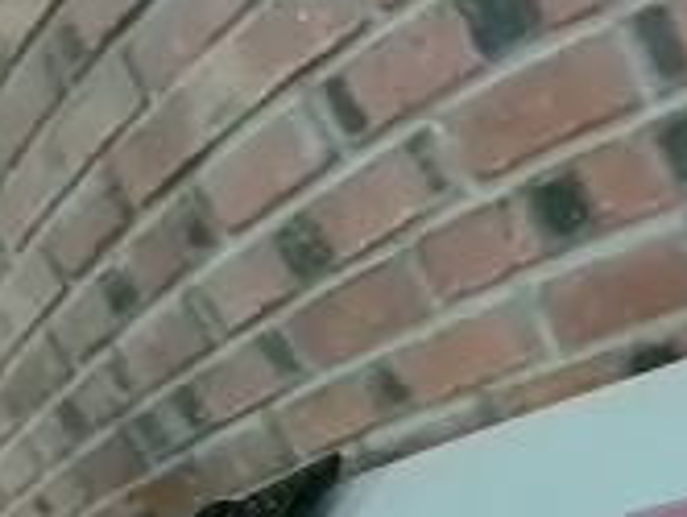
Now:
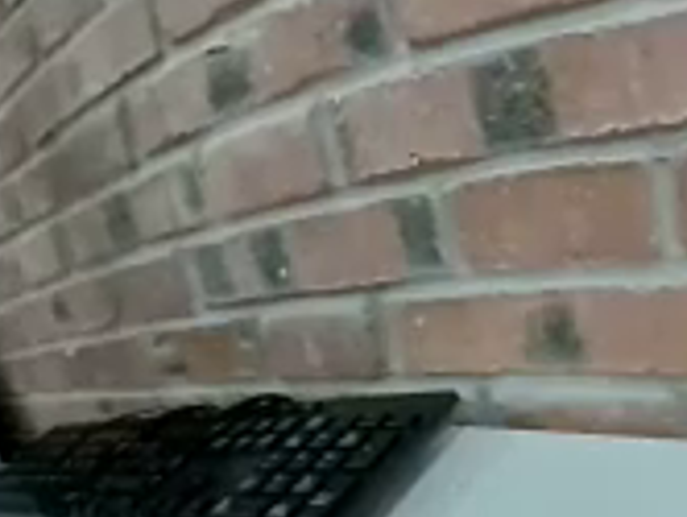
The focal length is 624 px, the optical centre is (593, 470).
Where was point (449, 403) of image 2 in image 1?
[335, 461]
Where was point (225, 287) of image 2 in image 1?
[164, 440]
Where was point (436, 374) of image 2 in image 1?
[325, 447]
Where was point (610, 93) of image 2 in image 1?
[357, 221]
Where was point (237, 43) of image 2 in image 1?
[118, 265]
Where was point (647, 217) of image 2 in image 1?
[412, 289]
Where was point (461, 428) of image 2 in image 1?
[352, 477]
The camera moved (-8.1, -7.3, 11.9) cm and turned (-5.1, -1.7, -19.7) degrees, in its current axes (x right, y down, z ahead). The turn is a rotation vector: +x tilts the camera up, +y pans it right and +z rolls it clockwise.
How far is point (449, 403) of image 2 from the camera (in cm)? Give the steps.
Same point in image 1: (335, 461)
Lens distortion: too large to triangulate
Estimated depth ≈ 32.7 cm
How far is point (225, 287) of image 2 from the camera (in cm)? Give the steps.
Same point in image 1: (164, 440)
Lens distortion: too large to triangulate
Estimated depth ≈ 39.4 cm
